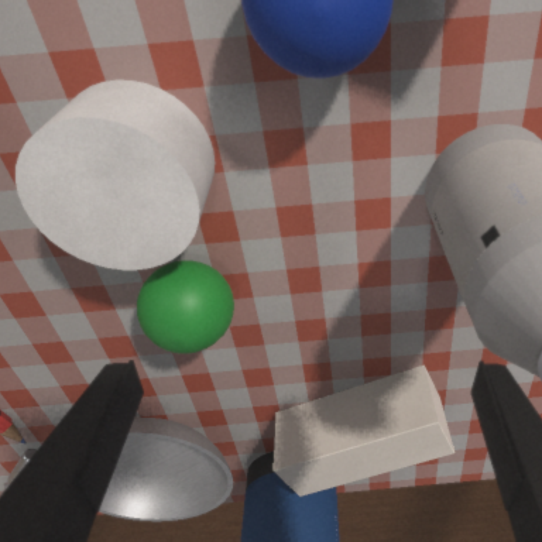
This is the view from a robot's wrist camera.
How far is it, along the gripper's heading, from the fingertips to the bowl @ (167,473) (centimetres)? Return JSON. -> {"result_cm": 8.7}
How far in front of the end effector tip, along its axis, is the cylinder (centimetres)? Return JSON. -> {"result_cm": 5.3}
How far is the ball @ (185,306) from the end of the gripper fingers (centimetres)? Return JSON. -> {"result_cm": 7.9}
